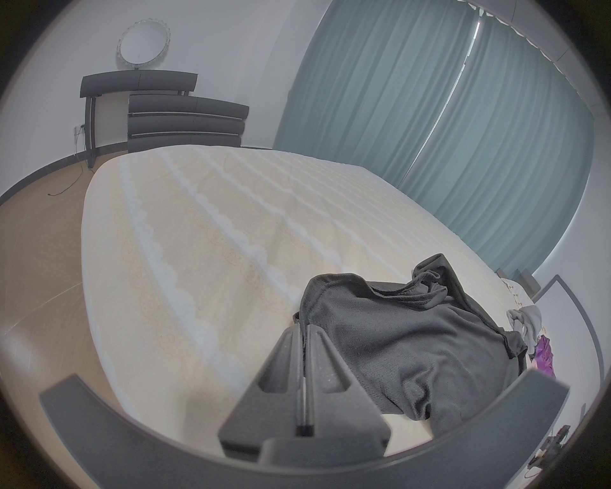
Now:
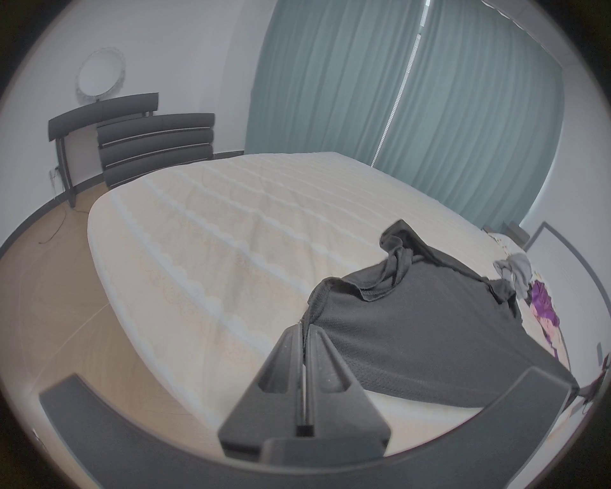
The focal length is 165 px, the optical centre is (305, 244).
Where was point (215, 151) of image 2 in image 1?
[242, 144]
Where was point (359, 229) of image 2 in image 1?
[392, 257]
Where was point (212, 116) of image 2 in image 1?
[246, 108]
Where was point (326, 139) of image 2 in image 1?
[355, 153]
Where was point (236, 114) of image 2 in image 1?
[271, 111]
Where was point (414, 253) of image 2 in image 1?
[448, 293]
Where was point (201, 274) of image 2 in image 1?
[196, 284]
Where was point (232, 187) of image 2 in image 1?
[256, 179]
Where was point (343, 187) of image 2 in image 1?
[374, 205]
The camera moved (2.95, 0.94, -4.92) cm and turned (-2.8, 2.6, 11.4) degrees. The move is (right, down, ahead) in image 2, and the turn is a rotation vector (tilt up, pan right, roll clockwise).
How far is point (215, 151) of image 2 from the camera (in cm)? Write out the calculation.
In image 1: (242, 144)
Lens distortion: too large to triangulate
Estimated depth ≈ 163.9 cm
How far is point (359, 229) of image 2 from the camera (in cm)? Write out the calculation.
In image 1: (392, 257)
Lens distortion: too large to triangulate
Estimated depth ≈ 31.6 cm
